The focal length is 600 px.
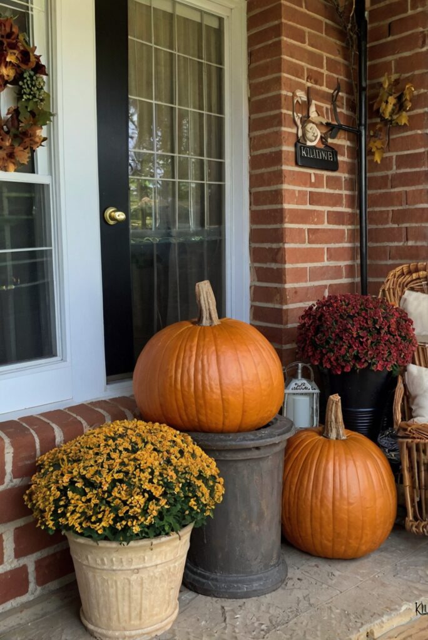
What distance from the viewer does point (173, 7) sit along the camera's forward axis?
94.6 inches

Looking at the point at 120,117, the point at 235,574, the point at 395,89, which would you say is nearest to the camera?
the point at 235,574

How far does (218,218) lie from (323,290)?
585 mm

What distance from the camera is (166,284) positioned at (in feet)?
8.11

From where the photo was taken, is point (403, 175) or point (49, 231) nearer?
point (49, 231)

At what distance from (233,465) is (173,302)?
0.89m

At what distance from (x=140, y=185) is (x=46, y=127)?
44 cm

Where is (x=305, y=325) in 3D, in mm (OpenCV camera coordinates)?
(365, 21, 2373)

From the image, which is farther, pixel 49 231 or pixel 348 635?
pixel 49 231

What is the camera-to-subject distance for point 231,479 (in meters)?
1.80

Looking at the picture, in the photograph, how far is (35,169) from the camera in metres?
2.03

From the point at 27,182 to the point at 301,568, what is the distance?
1.59 m

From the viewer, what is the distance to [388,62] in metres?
2.75

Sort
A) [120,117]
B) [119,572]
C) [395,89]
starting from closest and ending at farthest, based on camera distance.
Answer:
[119,572] < [120,117] < [395,89]

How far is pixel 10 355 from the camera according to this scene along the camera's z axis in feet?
6.64

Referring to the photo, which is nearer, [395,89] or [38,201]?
[38,201]

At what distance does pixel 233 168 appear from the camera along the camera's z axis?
2660 mm

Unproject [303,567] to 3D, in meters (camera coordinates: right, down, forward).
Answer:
(0.30, 0.83, 2.00)

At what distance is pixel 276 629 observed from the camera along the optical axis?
5.49ft

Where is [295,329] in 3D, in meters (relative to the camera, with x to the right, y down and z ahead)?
(0.36, 0.04, 2.62)

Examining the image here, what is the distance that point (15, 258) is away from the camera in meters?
2.01

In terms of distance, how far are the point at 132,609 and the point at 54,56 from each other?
5.72 ft

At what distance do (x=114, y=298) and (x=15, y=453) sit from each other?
2.42 feet
